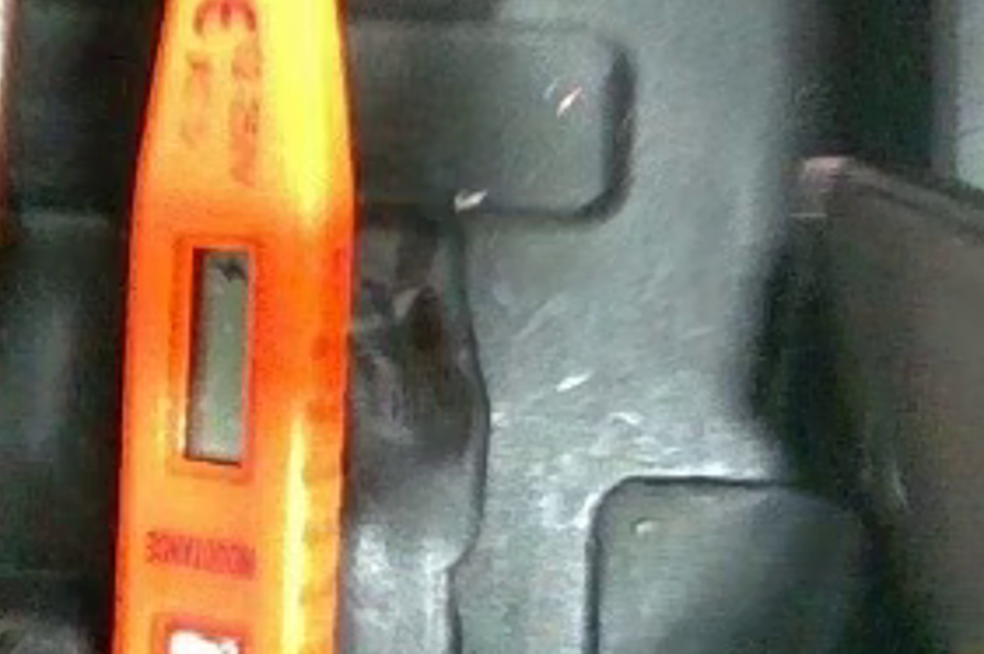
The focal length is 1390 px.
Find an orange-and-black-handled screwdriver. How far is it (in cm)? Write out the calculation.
Position in the image: (243, 229)
Opposite edges: (144, 152), (350, 161)
Size in the image = √((350 − 144)² + (161 − 152)²) = 206 px
True size ≈ 1.7 cm
Depth = focal length × true size ÷ size in the image = 1390 × 1.7 ÷ 206 = 11.5 cm
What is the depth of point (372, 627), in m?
0.120
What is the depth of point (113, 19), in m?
0.122
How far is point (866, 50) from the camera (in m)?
0.129
